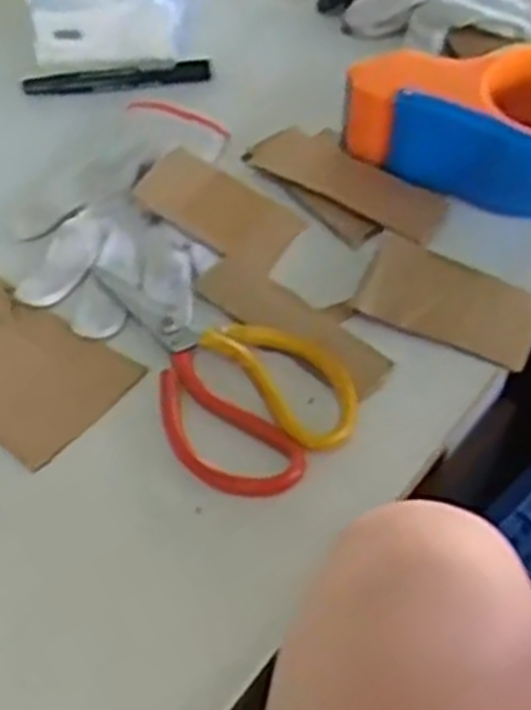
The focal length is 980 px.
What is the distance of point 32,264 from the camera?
0.581m

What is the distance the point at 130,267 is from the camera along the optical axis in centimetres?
57.5

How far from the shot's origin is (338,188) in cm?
61.8

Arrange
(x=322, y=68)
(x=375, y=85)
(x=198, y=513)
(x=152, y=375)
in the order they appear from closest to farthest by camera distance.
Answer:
(x=198, y=513) → (x=152, y=375) → (x=375, y=85) → (x=322, y=68)

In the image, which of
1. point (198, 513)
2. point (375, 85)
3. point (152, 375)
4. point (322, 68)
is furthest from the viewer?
point (322, 68)

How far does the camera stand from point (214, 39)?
0.761 m

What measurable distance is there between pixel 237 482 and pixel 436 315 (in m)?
0.152

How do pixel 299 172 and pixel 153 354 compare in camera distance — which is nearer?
pixel 153 354

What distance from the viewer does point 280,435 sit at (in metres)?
0.500

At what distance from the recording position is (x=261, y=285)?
0.568 meters

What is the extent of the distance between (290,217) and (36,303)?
161 mm

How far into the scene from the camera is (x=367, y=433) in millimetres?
506

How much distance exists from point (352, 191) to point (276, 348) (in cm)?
13.5

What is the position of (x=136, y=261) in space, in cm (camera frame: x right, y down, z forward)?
(-7.6, -5.4, 57.7)

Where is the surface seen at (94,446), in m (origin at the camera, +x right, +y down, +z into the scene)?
(-0.088, 0.047, 0.501)

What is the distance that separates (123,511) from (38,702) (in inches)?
3.98

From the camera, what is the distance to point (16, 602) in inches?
17.37

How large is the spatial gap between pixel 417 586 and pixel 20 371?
0.846 ft

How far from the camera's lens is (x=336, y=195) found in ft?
2.014

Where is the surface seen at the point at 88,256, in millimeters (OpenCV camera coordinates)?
(-104, -58, 580)

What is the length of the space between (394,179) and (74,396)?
0.244 metres

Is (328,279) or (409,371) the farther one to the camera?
(328,279)

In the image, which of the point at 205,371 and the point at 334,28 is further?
the point at 334,28
